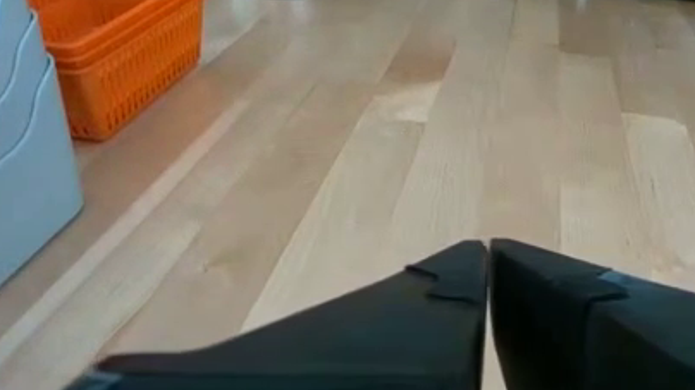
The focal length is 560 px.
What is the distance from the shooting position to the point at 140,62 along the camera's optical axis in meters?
0.389

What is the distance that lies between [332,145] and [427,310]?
12.09 inches

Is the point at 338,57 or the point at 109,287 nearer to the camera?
the point at 109,287

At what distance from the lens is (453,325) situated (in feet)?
0.172

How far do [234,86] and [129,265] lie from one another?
0.611 feet

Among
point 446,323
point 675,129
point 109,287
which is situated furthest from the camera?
point 675,129

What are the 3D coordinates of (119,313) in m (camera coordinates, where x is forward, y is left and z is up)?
(0.255, 0.095, -0.050)

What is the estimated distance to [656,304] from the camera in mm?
56

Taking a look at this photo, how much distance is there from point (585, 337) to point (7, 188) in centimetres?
28.2

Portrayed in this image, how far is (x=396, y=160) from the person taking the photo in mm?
346

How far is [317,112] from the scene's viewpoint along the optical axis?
0.395 metres

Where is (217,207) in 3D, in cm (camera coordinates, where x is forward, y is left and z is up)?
(31.3, 6.8, -0.6)

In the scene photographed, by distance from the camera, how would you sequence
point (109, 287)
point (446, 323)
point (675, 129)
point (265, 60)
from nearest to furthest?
1. point (446, 323)
2. point (109, 287)
3. point (675, 129)
4. point (265, 60)

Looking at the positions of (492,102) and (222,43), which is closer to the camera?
(492,102)

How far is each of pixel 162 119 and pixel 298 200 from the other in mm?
130

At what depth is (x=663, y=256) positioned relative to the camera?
0.893ft

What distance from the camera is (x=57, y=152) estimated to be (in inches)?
11.73

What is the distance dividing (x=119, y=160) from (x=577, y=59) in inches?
14.70

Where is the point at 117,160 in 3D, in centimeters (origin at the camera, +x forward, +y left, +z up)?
(34.9, 13.2, 2.1)

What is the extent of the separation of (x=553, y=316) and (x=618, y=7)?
633 millimetres

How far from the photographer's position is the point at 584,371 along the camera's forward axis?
0.060 m

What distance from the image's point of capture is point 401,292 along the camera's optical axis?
6.5 cm
